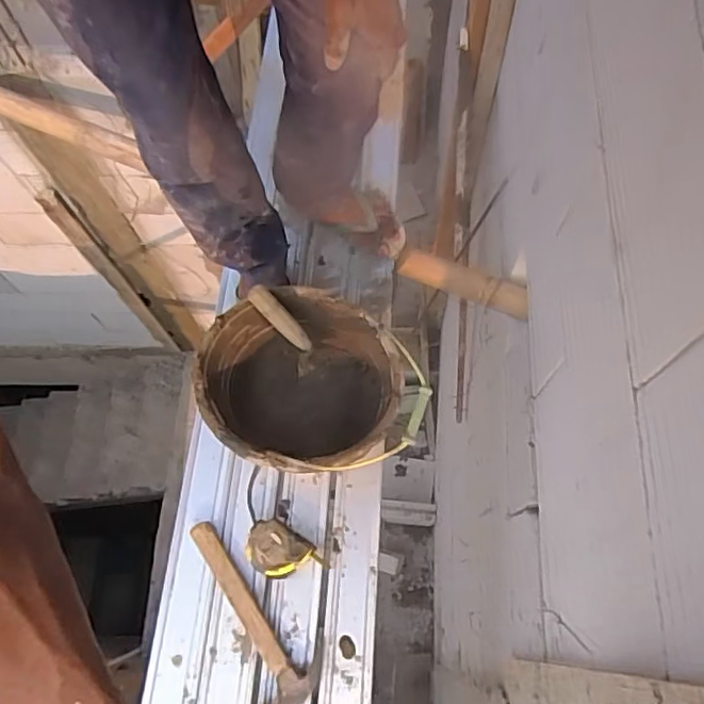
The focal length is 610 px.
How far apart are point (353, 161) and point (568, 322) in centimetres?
45.7

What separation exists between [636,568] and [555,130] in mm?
615

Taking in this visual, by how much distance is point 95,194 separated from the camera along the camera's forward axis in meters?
1.972

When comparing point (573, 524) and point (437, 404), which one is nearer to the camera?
point (573, 524)

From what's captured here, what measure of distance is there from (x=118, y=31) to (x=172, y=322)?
237.5cm

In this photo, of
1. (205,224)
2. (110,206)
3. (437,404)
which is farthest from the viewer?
(437,404)

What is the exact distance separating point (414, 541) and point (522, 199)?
209.8 cm

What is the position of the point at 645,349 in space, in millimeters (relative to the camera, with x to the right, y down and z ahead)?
(264, -2, 539)

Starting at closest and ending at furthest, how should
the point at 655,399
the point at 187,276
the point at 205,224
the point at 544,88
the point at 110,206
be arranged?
the point at 655,399
the point at 205,224
the point at 544,88
the point at 110,206
the point at 187,276

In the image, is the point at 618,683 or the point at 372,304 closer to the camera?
the point at 618,683

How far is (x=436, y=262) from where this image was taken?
1207mm

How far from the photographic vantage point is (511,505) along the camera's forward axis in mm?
1070

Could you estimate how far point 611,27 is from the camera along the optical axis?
63.9 cm

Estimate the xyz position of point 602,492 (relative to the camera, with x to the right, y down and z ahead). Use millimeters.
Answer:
(260, 145, 632)

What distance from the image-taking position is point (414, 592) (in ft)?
9.086

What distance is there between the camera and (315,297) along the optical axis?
0.918m

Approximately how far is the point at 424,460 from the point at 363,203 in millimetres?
1937

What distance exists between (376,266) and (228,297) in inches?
11.24

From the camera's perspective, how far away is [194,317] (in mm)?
2740

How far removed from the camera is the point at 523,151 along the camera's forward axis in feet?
3.699

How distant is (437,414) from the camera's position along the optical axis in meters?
2.810

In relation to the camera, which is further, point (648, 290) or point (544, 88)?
point (544, 88)

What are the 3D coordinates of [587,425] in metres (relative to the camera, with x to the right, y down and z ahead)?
(0.267, 0.082, 0.688)
